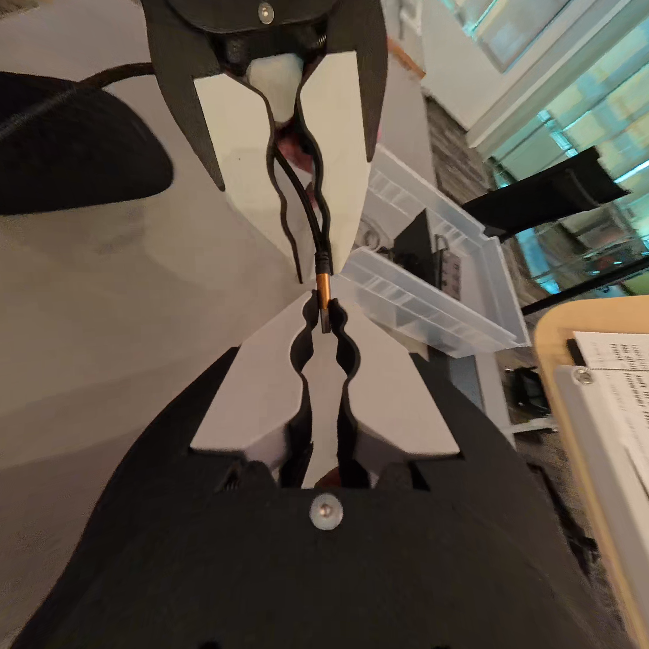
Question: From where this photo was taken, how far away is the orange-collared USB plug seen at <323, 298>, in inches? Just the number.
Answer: 5.4

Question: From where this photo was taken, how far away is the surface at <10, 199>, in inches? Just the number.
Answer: 7.9

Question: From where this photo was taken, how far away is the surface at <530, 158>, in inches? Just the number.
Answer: 166.1

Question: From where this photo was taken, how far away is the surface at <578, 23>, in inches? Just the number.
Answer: 129.1

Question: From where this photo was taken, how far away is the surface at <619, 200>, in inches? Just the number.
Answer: 183.2

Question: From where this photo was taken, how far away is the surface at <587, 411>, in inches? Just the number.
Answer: 7.2

